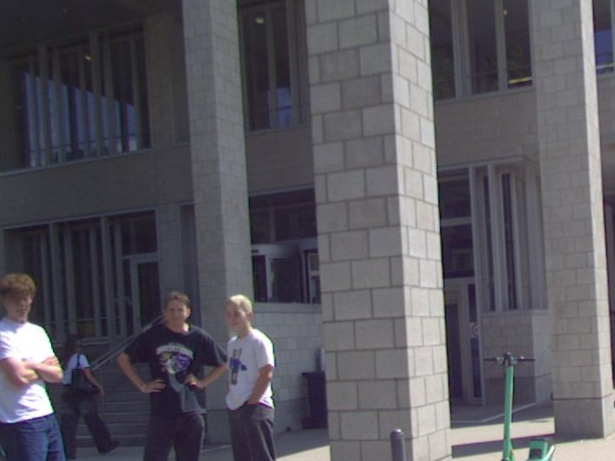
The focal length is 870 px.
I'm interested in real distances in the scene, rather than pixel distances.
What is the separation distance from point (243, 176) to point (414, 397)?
28.3 ft

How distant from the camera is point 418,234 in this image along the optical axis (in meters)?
6.00

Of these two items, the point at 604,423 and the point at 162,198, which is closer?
the point at 604,423

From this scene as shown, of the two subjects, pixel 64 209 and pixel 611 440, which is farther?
pixel 64 209

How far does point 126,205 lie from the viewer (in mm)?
21630

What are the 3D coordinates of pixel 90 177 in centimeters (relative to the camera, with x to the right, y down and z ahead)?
(-493, -112, 2227)

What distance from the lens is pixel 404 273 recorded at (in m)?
5.78

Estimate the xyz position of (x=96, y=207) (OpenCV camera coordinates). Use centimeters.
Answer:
(-477, -45, 2215)

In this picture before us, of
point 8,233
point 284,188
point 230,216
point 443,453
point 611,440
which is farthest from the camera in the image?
point 8,233

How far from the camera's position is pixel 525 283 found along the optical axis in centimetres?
1767

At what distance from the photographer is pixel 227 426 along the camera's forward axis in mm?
6655

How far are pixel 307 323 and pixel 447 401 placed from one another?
904 centimetres

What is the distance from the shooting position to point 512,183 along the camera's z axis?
1731cm

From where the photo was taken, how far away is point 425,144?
620 centimetres

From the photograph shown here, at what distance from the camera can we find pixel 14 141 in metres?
24.4

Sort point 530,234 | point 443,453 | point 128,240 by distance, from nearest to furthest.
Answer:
1. point 443,453
2. point 530,234
3. point 128,240

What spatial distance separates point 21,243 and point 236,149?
12028 millimetres

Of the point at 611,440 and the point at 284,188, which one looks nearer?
the point at 611,440

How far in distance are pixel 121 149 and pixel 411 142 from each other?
17.3 metres

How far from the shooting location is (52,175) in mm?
22953

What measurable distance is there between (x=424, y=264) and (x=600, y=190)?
5.77 meters

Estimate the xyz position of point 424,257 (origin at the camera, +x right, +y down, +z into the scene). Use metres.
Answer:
(0.82, 0.18, 6.08)

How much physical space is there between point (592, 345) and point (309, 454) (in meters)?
3.66
